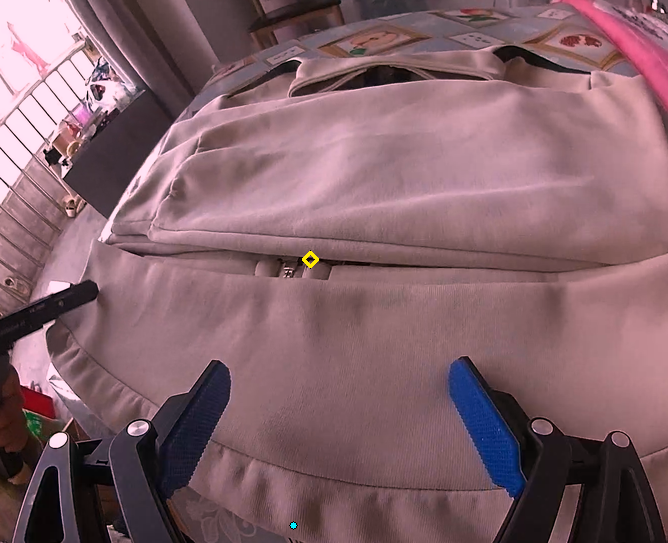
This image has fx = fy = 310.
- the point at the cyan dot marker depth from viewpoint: 0.090 m
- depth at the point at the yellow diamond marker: 0.165 m
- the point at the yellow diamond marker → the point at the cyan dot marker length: 0.130 m
